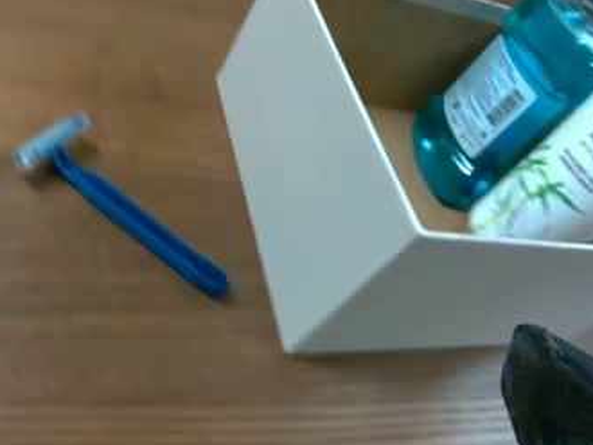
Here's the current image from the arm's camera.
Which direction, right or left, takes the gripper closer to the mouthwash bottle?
Right

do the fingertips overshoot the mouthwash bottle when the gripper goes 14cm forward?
No

